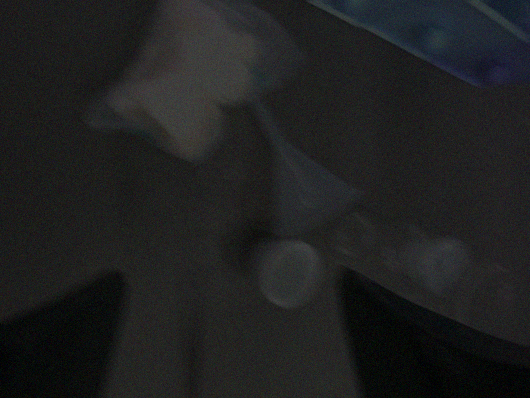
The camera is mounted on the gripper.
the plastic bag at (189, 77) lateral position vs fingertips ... Left by 0.9 in
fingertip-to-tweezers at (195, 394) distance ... 7.0 in
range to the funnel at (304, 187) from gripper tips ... 4.6 in
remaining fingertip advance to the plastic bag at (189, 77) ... 4.3 in
